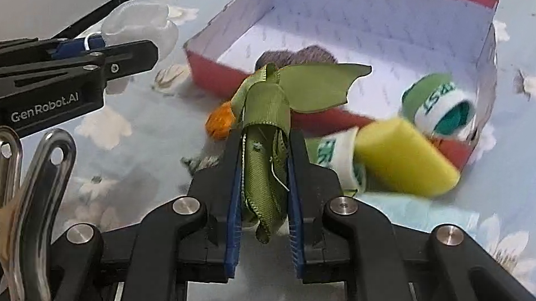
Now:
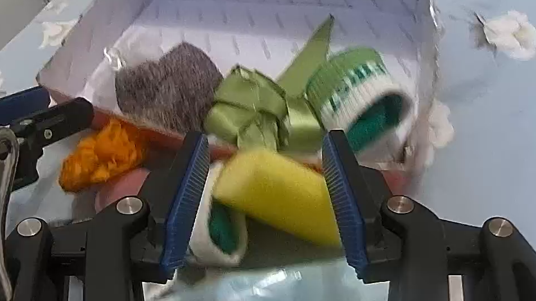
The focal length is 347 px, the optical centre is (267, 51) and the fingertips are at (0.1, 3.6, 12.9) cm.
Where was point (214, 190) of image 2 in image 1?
[355, 140]
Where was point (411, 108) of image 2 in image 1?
[472, 120]
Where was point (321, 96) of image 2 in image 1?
[416, 102]
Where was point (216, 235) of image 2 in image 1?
[353, 172]
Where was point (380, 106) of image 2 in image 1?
[458, 111]
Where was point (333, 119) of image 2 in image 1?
[425, 117]
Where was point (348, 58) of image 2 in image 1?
[437, 79]
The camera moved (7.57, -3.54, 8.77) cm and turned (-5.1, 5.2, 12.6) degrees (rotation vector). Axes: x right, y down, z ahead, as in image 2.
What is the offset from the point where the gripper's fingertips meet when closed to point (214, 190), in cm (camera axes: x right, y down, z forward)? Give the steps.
Same point in image 1: (355, 140)
Lens distortion: too large to triangulate
Depth ~ 14.9 cm
Right of the camera ~ -2.4 cm
Down from the camera ~ 6.4 cm
Offset = (right, down, depth) - fingertips = (-2.4, 6.4, 14.9) - (0.1, 3.6, 12.9) = (-2.5, 2.8, 2.0) cm
Between the fingers? no
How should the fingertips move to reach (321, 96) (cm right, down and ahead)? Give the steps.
Same point in image 1: (416, 102)
Lens distortion: too large to triangulate
Depth ~ 20.4 cm
Right of the camera = (x - centre x) * depth / focal length = (321 - 267) * 20.4 / 347 = 3.2 cm
Down from the camera = (y - centre y) * depth / focal length = (96 - 51) * 20.4 / 347 = 2.6 cm
Offset = (right, down, depth) - fingertips = (3.2, 2.6, 20.4) - (0.1, 3.6, 12.9) = (3.1, -1.0, 7.5) cm
Between the fingers? no
